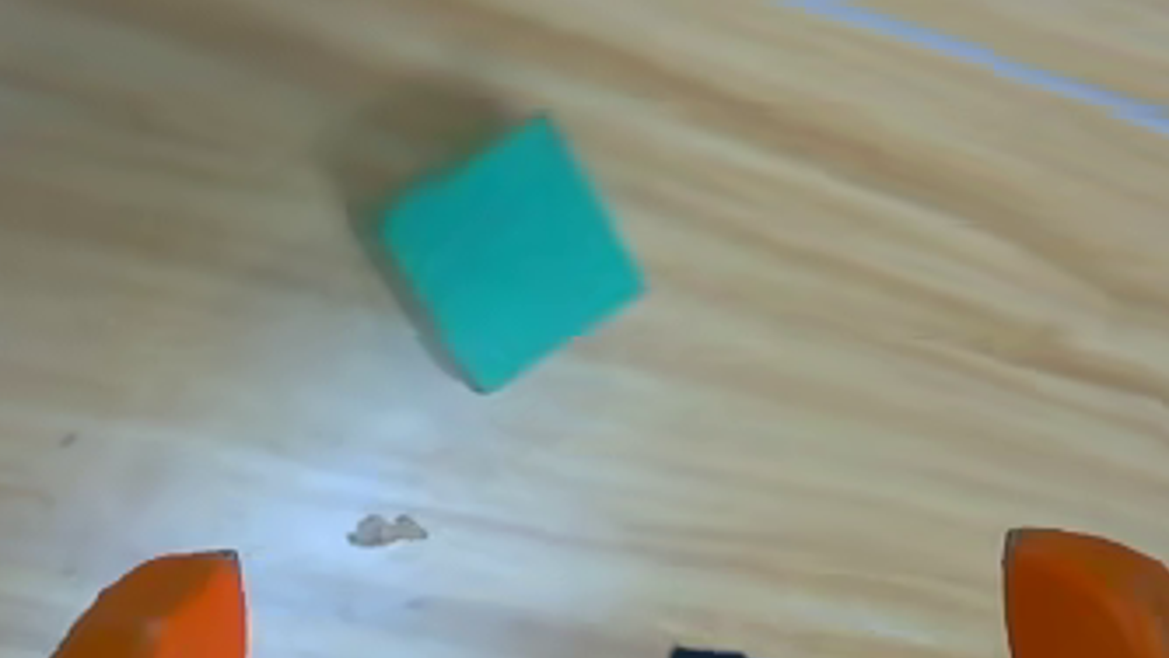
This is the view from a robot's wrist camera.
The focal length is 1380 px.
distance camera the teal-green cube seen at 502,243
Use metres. 0.264
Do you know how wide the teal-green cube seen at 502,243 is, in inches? 1.6
